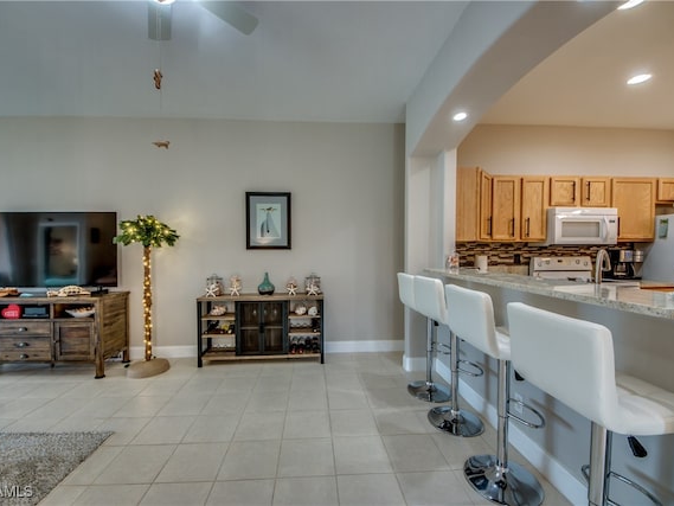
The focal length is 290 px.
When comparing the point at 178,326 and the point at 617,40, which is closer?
the point at 617,40

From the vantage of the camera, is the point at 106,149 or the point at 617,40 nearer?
the point at 617,40

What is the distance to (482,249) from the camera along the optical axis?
12.4ft

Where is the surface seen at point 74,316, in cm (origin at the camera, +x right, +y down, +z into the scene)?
(-262, 64, 286)

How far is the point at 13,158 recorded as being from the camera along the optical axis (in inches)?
128

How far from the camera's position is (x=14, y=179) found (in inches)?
128

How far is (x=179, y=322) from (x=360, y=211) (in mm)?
2537

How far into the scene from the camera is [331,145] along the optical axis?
3.55 meters

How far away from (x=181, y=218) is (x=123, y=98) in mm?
1316

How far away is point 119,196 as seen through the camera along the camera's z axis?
3.35m

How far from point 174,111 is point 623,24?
3.96 metres

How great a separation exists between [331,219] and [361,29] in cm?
191

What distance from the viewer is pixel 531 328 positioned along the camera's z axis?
1.07 meters

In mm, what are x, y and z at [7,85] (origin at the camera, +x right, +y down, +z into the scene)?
(-3102, -1571, 2688)

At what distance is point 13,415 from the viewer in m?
2.22

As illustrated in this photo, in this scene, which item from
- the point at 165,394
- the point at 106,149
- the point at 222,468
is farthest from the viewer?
the point at 106,149

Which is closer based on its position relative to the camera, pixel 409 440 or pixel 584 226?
pixel 409 440

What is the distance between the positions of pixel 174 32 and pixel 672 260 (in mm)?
5502

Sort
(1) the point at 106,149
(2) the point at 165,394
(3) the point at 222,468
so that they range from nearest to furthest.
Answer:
1. (3) the point at 222,468
2. (2) the point at 165,394
3. (1) the point at 106,149

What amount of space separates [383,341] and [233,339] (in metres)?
1.79

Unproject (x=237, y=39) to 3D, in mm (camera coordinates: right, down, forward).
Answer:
(-745, -1590, 2171)

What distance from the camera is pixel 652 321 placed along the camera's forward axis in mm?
1212

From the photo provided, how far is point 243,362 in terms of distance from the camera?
3.30m
